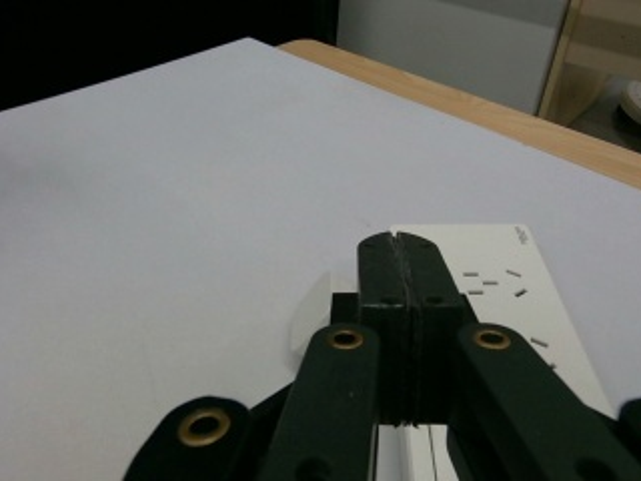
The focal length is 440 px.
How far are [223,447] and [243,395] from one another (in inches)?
6.54

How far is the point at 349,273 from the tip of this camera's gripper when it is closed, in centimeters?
15.6

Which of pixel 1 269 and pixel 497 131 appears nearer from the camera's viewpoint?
pixel 1 269

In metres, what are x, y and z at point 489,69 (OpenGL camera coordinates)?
(0.557, 0.564, -1.386)

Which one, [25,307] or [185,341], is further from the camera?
[25,307]

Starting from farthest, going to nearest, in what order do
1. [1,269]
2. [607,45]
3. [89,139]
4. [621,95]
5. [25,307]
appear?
[621,95], [607,45], [89,139], [1,269], [25,307]

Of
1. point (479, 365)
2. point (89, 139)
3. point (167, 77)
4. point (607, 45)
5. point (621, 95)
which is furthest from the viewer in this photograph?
point (621, 95)

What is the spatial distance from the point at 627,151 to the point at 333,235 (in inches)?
12.08

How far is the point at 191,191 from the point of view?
33.9 cm

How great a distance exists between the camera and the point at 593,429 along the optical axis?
0.049m

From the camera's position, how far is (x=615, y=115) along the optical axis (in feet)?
5.231

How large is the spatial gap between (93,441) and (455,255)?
19.6 centimetres

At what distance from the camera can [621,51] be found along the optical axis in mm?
1141

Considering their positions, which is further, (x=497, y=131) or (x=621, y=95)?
(x=621, y=95)

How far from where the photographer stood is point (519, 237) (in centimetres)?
24.4

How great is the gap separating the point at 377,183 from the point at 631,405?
0.288 metres

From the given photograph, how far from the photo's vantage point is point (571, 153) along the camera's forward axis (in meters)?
0.385

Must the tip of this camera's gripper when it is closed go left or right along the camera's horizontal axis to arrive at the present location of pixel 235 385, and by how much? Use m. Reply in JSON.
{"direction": "left", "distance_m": 0.059}

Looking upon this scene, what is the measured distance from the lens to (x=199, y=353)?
231 mm

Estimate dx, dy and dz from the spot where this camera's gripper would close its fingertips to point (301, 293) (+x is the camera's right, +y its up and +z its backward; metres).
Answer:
(-0.029, -0.025, -0.145)

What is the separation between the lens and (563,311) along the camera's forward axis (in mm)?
203

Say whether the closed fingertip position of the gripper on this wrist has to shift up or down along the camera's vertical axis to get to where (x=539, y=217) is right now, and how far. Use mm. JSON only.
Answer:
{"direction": "up", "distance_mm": 23}

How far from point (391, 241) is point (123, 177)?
1.009ft

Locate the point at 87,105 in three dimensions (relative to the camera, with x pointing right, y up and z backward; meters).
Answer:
(-0.237, 0.138, -0.463)

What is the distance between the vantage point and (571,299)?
24.0cm

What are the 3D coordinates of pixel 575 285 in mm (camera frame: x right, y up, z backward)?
(152, -27, -247)

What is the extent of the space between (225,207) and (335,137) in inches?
5.01
